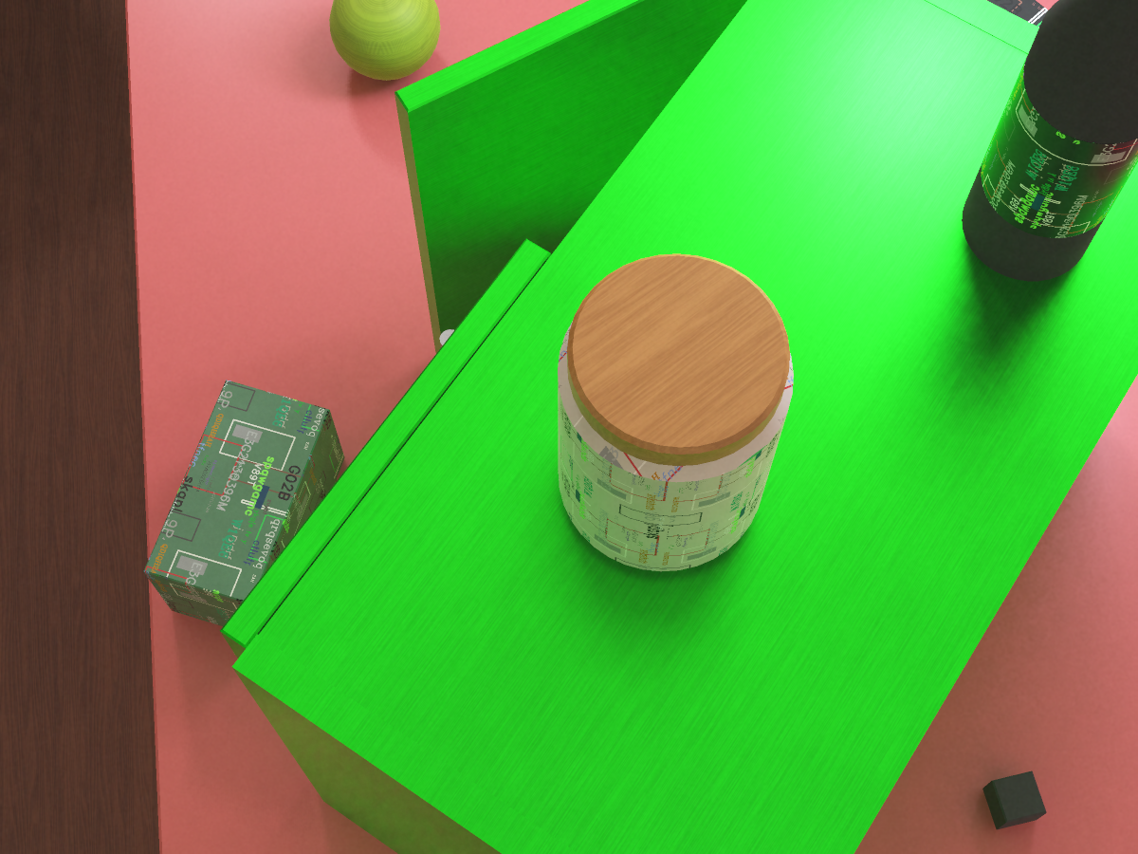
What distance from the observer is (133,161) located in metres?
1.14

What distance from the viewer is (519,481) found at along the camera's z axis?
28.91 inches

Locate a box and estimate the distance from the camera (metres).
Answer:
[242,499], 0.963 metres

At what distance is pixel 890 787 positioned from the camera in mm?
682

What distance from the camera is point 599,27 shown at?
83.7cm

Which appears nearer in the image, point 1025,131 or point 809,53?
point 1025,131

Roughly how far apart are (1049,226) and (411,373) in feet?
1.55

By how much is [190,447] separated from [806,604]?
49.0 centimetres

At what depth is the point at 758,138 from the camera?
0.81 m

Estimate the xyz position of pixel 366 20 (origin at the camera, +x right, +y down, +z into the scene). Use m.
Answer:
(-0.135, -0.270, 1.111)

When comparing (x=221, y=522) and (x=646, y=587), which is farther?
(x=221, y=522)

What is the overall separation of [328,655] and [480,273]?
348 mm

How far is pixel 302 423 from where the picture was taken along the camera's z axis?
98.2cm

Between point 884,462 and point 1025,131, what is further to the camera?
point 884,462

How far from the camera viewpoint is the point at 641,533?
0.67 meters

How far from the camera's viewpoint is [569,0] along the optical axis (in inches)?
47.12

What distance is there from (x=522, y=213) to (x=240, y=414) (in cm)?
20.4

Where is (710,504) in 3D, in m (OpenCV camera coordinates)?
(0.055, 0.030, 0.644)
